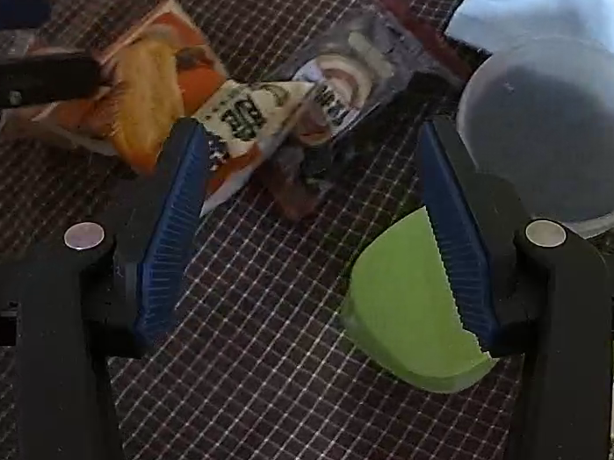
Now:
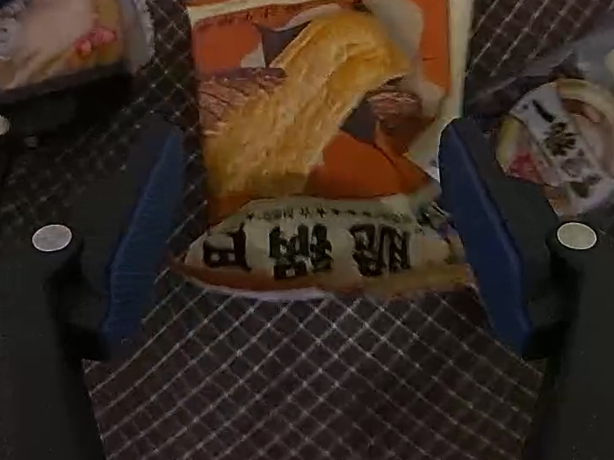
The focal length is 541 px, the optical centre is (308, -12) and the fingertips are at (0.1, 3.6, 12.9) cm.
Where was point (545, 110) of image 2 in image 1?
[311, 78]
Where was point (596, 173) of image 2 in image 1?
[347, 110]
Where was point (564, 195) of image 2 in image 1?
[327, 128]
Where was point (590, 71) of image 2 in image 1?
[337, 48]
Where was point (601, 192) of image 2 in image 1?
[348, 120]
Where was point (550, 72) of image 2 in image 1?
[310, 54]
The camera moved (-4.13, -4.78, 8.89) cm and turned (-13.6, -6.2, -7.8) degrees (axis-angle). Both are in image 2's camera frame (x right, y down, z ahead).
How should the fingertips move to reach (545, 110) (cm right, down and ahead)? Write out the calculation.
In image 1: (311, 78)
Lens distortion: too large to triangulate
Depth ~ 13.5 cm
Right of the camera ~ 6.4 cm
Down from the camera ~ 3.3 cm
From the fingertips = (right, down, depth) - fingertips = (6.4, 3.3, 13.5) - (0.1, 3.6, 12.9) = (6.3, -0.3, 0.6) cm
Between the fingers? no
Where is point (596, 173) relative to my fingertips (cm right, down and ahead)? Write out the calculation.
In image 1: (347, 110)
Lens distortion: too large to triangulate
Depth ~ 12.1 cm
Right of the camera ~ 7.5 cm
Down from the camera ~ 4.8 cm
From the fingertips = (right, down, depth) - fingertips = (7.5, 4.8, 12.1) - (0.1, 3.6, 12.9) = (7.4, 1.2, -0.8) cm
Between the fingers? no
